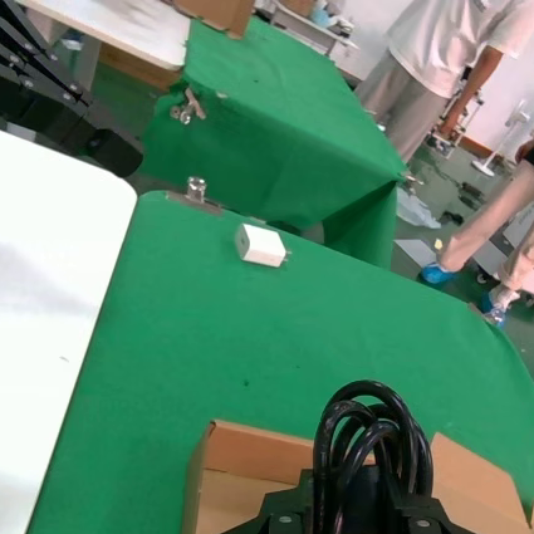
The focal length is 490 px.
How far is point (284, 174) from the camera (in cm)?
114.4
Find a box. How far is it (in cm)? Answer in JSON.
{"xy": [240, 464], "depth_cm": 36.4}
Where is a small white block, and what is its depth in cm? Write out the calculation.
Location: (260, 245)
Endpoints: (236, 240), (286, 252)
Span in the image = sqrt((286 - 236)**2 + (252 - 240)**2) = 51 px
True span ~ 6.5 cm
Distance = focal length * true span / span in the image = 490 * 6.5 / 51 = 62.5 cm
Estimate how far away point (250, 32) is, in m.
1.680
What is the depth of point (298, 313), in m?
0.587
